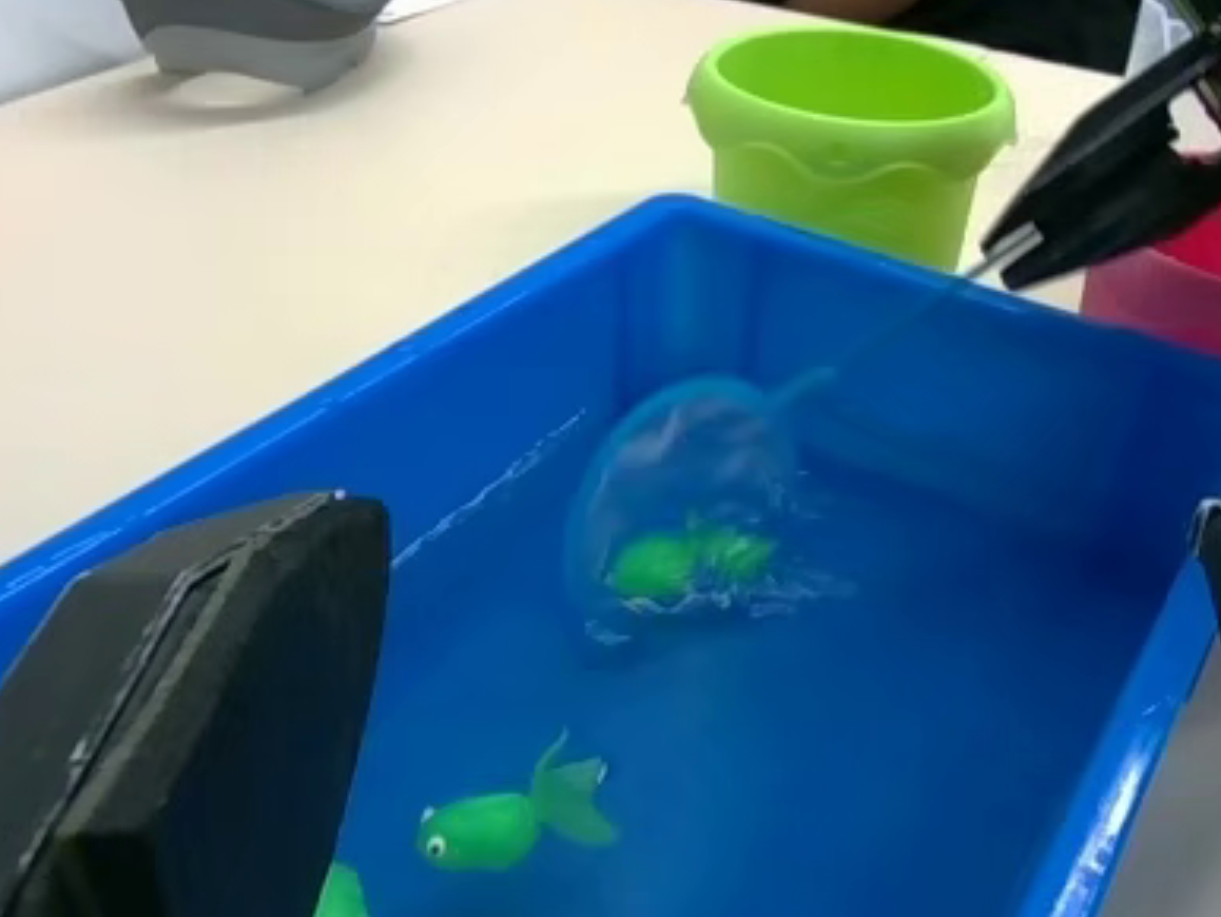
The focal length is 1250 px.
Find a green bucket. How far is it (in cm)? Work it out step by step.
Position in the image: (849, 134)
Opposite edges: (691, 80), (981, 170)
Span in the image = sqrt((981 - 691)^2 + (170 - 80)^2) = 304 px
Real span ≈ 10.8 cm
Depth = focal length * real span / span in the image = 1250 * 10.8 / 304 = 44.4 cm
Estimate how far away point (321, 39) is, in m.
0.66
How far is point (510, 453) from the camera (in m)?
0.35
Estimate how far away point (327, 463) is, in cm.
28.9
